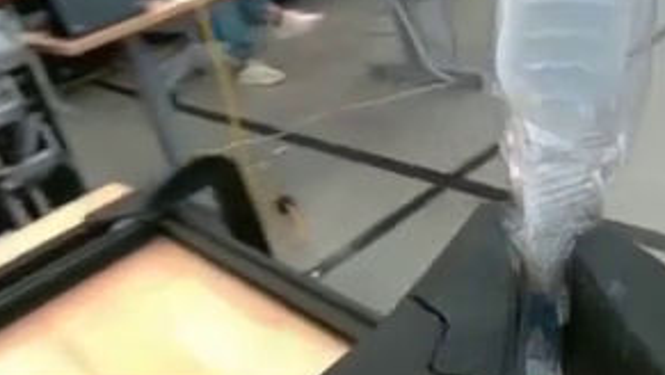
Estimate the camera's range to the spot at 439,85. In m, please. Approximately 3.099 m
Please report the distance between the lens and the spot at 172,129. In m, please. Approximately 2.675 m
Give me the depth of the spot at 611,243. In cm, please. Approximately 8.5 cm
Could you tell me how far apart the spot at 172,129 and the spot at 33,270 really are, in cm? Approximately 203.9 cm
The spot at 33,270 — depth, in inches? Approximately 26.6 in
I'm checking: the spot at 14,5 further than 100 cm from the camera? Yes
